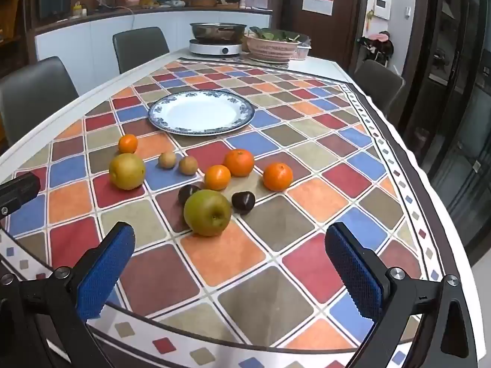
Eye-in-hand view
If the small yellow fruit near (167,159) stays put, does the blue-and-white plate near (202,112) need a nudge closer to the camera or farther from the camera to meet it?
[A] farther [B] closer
B
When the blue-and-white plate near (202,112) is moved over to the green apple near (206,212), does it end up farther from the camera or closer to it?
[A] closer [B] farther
A
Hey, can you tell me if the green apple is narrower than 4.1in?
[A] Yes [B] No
A
